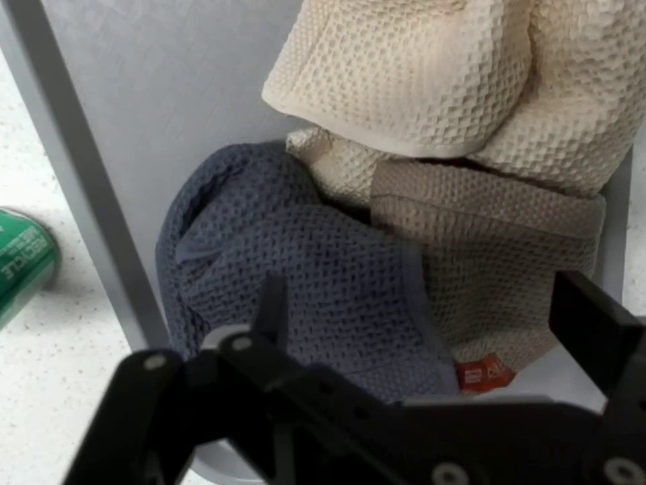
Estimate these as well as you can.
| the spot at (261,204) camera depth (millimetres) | 217 |
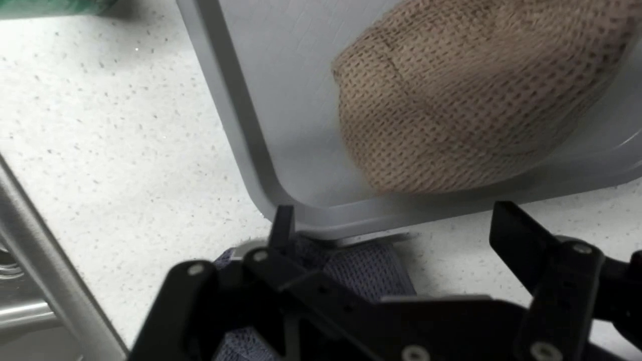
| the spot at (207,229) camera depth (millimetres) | 297 |
